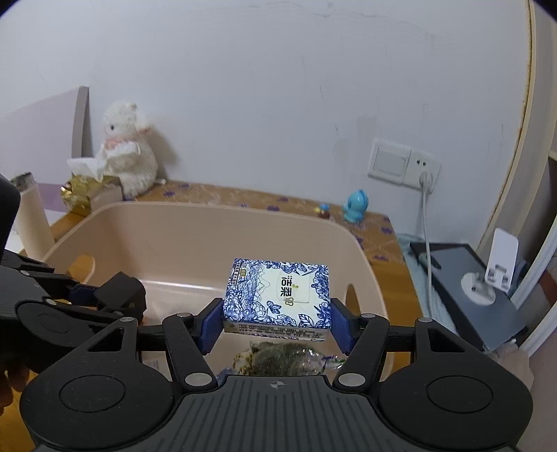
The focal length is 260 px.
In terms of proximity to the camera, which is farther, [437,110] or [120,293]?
[437,110]

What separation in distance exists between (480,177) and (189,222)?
26.17 inches

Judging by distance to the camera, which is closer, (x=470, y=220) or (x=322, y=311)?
(x=322, y=311)

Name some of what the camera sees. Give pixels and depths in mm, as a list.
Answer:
- blue flower tissue pack (278, 295): 136 mm

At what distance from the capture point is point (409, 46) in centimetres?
37.3

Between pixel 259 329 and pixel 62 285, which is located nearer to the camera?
pixel 259 329

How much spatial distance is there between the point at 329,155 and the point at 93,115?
67.2 centimetres

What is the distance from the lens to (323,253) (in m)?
0.289

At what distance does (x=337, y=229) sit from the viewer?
27.0cm

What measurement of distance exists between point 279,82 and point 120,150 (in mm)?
372

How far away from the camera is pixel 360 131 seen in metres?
0.505

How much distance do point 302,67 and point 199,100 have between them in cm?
24.3

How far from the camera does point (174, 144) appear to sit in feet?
1.896

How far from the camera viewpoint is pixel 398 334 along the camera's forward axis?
3.35 inches

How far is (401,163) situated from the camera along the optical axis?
0.522 m

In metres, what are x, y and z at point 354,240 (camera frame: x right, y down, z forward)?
(0.075, -0.003, 0.252)

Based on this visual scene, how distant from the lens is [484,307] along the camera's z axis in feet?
1.304

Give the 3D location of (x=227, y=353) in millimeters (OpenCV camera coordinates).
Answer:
(-55, 118, 259)
